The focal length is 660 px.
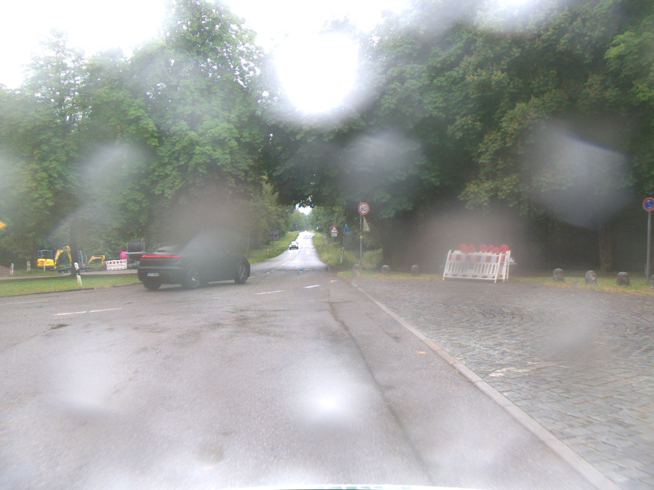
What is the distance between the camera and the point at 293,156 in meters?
37.0

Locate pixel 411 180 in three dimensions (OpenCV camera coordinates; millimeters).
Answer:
(4457, -3253, 34678)

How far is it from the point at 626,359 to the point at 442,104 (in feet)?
86.7

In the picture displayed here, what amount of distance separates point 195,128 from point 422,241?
2448 centimetres

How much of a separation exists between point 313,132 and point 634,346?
2475 centimetres

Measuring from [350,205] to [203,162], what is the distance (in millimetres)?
10008

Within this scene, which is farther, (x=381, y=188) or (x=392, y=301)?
(x=381, y=188)

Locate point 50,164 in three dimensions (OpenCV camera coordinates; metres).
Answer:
(-13.99, -3.89, 33.37)

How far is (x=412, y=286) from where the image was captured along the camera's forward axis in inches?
843

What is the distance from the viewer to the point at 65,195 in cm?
3444

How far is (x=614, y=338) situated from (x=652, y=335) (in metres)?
0.81

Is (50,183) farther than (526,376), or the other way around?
(50,183)

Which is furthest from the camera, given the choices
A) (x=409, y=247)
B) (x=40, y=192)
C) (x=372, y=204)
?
(x=409, y=247)

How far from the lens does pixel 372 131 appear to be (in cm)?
3393

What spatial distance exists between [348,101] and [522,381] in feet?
94.7

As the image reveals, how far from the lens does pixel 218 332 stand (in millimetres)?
11088

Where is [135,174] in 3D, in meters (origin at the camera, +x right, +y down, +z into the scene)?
(-10.51, -3.69, 36.26)

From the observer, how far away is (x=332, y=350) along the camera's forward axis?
9.01 m

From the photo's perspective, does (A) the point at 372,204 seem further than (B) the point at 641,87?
Yes

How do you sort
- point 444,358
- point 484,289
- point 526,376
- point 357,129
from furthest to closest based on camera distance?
1. point 357,129
2. point 484,289
3. point 444,358
4. point 526,376

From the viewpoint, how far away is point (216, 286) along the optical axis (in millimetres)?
22860

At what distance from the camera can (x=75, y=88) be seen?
114 feet

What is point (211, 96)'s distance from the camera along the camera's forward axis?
36.4 m
